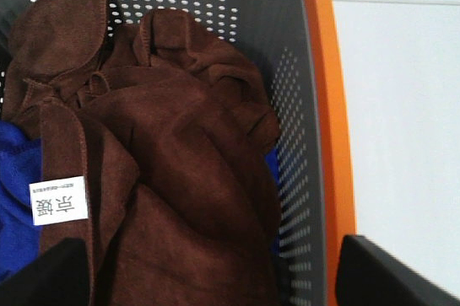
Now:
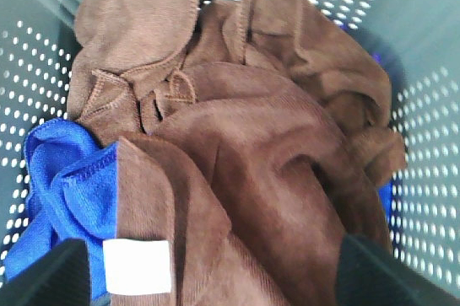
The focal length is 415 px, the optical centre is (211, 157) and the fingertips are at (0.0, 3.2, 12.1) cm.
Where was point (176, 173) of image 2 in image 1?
[92, 133]
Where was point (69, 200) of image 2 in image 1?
[2, 172]
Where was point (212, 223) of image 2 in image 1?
[122, 166]
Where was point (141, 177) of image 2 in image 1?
[60, 129]
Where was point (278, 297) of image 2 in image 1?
[183, 226]
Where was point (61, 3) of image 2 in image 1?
out of view
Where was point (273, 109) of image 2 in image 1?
[169, 89]
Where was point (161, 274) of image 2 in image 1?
[79, 204]
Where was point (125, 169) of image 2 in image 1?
[47, 126]
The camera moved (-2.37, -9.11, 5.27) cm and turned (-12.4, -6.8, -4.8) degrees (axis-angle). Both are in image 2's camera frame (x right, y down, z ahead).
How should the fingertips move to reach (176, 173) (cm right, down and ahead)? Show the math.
Match in image 1: (92, 133)
Lens distortion: small
Corrected for the turn = (92, 133) rotated by (12.4, 6.8, 4.8) degrees = (147, 34)
Parallax in y = 34 - 173 = -139 px
Pixels from centre = 34 - 157 = -123 px
Depth = (focal length * move down - pixels from centre * move ahead) / parallax = (415 * (-9.11) - (-123) * 5.27) / (-139) = (-3780.65 - (-648.21)) / (-139) = -3132.44 / (-139) = 22.5 cm
Right of the camera = (x - centre x) * depth / focal length = (176 - 211) * 22.5 / 415 = -1.9 cm
Down from the camera = (y - centre y) * depth / focal length = (173 - 157) * 22.5 / 415 = 0.9 cm
Offset = (right, down, depth) - fingertips = (-1.9, 0.9, 22.5) - (0.0, 3.2, 12.1) = (-1.9, -2.3, 10.4) cm
Would the fingertips close on that exact spot? no
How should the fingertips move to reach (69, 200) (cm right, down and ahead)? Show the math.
Match in image 1: (2, 172)
Lens distortion: small
Corrected for the turn = (2, 172) rotated by (12.4, 6.8, 4.8) degrees = (60, 68)
Parallax in y = 68 - 200 = -132 px
Pixels from centre = 68 - 157 = -89 px
Depth = (focal length * move down - pixels from centre * move ahead) / parallax = (415 * (-9.11) - (-89) * 5.27) / (-132) = (-3780.65 - (-469.03)) / (-132) = -3311.62 / (-132) = 25.1 cm
Right of the camera = (x - centre x) * depth / focal length = (69 - 211) * 25.1 / 415 = -8.6 cm
Down from the camera = (y - centre y) * depth / focal length = (200 - 157) * 25.1 / 415 = 2.6 cm
Offset = (right, down, depth) - fingertips = (-8.6, 2.6, 25.1) - (0.0, 3.2, 12.1) = (-8.6, -0.6, 13.0) cm
Would the fingertips close on that exact spot? no
